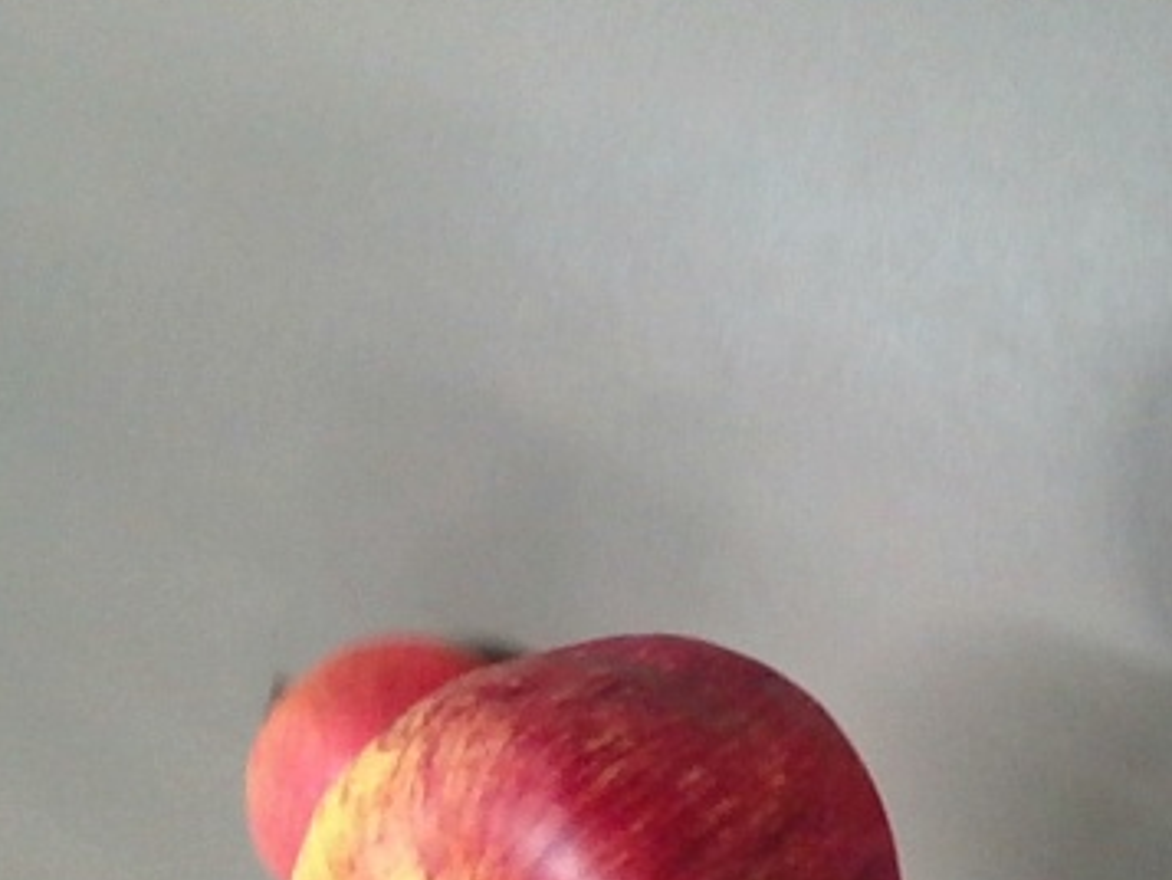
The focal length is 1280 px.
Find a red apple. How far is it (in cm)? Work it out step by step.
Pixel: (366, 684)
Edge pixels: (247, 824), (418, 634)
Apparent size = √((418 - 247)² + (824 - 634)²) = 256 px
Actual size ≈ 6.3 cm
Depth = focal length · actual size / apparent size = 1280 · 6.3 / 256 = 31.5 cm
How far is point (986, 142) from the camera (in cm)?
29.1
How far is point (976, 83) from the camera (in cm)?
29.1
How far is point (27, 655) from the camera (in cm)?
44.9
